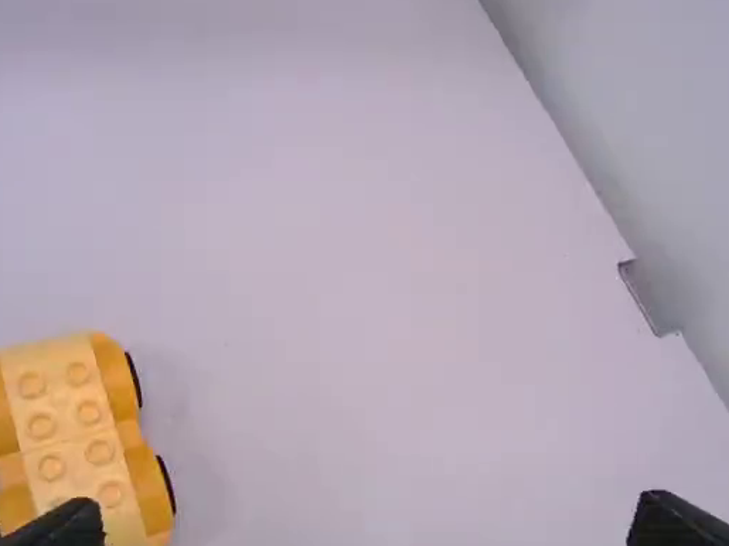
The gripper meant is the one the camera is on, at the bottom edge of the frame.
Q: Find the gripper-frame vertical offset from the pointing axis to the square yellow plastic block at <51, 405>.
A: 4.4 centimeters down
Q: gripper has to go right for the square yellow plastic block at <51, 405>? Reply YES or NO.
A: NO
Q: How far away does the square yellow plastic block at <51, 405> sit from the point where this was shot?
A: 20.5 centimeters
